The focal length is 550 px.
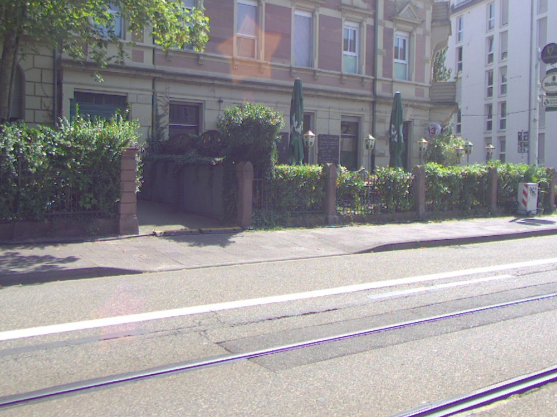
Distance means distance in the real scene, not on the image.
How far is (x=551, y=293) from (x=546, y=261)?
2895 mm

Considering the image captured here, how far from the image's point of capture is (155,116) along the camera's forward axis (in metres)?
17.3

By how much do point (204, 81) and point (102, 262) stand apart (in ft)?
38.5

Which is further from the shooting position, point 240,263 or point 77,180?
point 77,180

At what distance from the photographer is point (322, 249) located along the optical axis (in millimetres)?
10660

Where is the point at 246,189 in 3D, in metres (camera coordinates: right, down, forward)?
(-0.75, -0.42, 12.47)

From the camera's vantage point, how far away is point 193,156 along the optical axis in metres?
13.9

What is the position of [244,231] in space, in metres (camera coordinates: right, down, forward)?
(-0.75, 0.47, 11.73)

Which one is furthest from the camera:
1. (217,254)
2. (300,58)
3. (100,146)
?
(300,58)

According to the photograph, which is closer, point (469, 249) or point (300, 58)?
point (469, 249)

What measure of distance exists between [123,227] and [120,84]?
725 centimetres

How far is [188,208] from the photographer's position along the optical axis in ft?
46.7

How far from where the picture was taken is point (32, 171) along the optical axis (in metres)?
9.57

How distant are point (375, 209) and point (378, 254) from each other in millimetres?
5292

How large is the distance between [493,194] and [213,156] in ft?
33.6

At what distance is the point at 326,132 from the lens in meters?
21.9

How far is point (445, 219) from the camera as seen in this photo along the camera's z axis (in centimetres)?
1548

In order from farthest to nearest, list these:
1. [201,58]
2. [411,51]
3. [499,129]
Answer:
[499,129] → [411,51] → [201,58]

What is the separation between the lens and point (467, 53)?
49.5 m

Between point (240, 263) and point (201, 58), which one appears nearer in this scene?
point (240, 263)

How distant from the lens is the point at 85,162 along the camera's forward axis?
10.2 meters

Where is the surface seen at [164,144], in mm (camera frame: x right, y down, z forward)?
(-3650, -1943, 17135)

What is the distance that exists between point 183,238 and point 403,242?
4.62 meters
